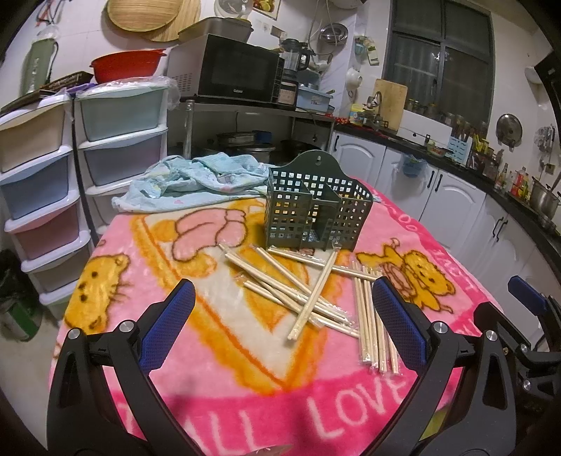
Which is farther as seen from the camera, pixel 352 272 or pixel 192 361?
pixel 352 272

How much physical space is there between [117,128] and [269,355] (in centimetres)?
73.0

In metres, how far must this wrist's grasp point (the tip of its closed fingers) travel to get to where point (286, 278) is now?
0.187

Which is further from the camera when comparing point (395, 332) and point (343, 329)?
point (343, 329)

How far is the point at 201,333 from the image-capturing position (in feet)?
0.692

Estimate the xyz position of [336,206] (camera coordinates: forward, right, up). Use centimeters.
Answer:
(34.3, 9.1, 2.8)

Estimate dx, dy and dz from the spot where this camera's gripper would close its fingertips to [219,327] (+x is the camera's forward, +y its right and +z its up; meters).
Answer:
(0.094, -0.071, -0.085)

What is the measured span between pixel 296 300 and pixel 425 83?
7.605ft

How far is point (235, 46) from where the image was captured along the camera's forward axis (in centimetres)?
61.5

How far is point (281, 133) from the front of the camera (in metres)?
1.627

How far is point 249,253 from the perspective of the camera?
34.8 cm

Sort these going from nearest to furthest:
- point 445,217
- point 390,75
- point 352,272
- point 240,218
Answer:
point 352,272 → point 240,218 → point 445,217 → point 390,75

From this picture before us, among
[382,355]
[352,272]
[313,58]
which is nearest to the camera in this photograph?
[382,355]

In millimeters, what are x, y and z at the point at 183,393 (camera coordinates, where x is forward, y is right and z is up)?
(144, -93, -164)

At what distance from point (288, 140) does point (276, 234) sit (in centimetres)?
140.4

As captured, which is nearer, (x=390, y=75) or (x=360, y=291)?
(x=360, y=291)

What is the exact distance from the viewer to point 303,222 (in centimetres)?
35.3

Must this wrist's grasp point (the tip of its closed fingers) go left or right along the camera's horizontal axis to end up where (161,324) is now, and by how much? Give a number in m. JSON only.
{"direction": "left", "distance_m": 0.048}

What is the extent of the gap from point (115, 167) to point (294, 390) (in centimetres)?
77.8

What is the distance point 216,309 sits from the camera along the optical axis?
24.5cm

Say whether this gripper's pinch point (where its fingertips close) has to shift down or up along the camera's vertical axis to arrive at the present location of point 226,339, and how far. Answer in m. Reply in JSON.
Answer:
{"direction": "down", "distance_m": 0.095}

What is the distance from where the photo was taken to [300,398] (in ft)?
0.532

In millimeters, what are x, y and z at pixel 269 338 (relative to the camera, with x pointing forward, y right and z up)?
(223, -13, -131)

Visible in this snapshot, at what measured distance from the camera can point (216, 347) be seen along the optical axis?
201 millimetres

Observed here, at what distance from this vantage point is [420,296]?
308 mm

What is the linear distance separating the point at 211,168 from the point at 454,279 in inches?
26.64

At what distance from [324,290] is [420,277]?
0.216 metres
